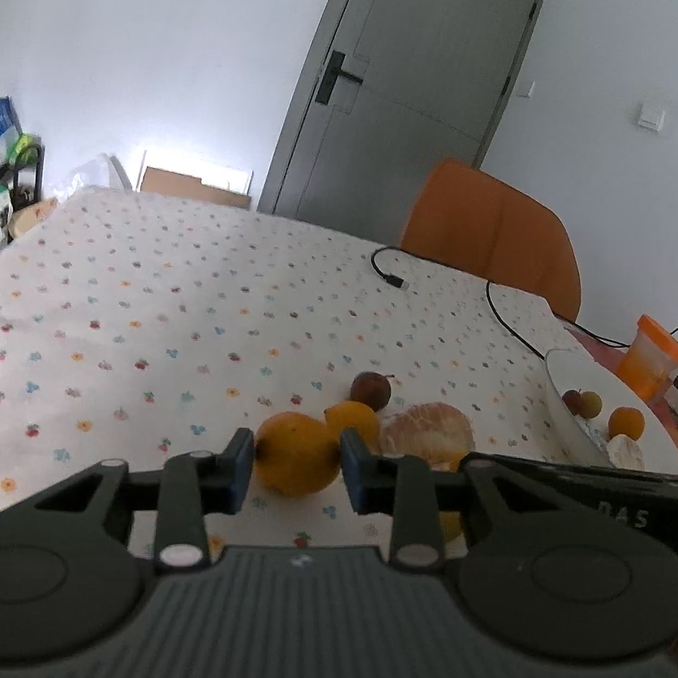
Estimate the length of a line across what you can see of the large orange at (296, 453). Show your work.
Actual size: about 3.2 cm
Edge pixels: (296, 412), (296, 496)
Size in the image = 496 - 412 = 84 px
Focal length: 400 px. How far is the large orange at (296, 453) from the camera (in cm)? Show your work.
Depth = focal length * actual size / size in the image = 400 * 3.2 / 84 = 15.2 cm
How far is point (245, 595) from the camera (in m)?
0.05
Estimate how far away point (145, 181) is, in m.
1.46
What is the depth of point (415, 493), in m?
0.08
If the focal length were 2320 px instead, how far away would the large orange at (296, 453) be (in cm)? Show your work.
Depth = focal length * actual size / size in the image = 2320 * 3.2 / 84 = 88.4 cm
